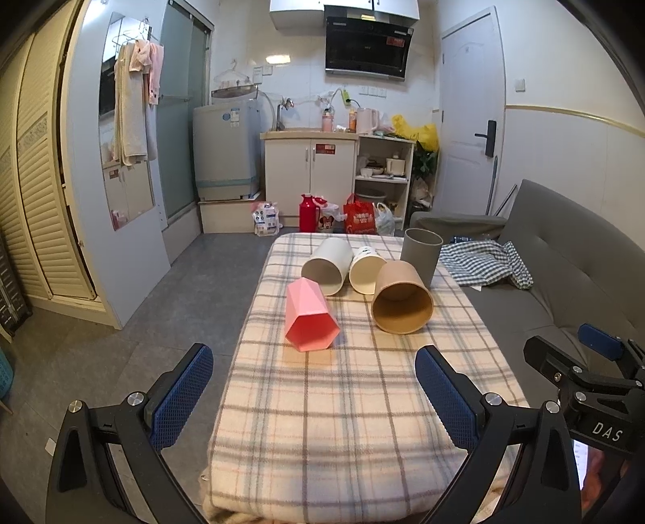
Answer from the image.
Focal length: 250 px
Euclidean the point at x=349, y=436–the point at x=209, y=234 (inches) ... 80
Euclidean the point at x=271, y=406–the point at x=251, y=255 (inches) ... 57
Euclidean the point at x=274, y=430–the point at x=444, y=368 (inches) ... 8
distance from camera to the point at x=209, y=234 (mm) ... 1949
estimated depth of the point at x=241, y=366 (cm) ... 29
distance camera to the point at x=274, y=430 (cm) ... 22
